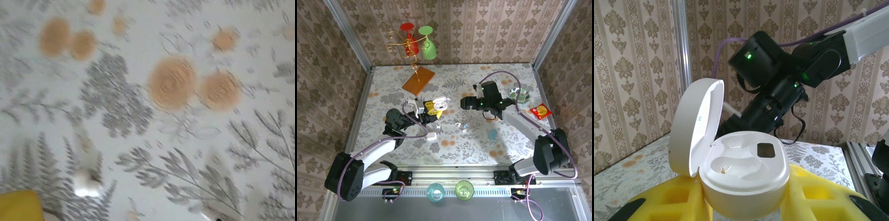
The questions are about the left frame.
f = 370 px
* **the surface at [292, 30] camera range:** 241 mm
* **the surface at [213, 192] distance from lens:** 260 mm
* **estimated 3D distance, the surface at [218, 49] to the surface at [71, 65]:** 148 mm
* **real distance the surface at [270, 75] to the surface at [292, 30]:** 34 mm
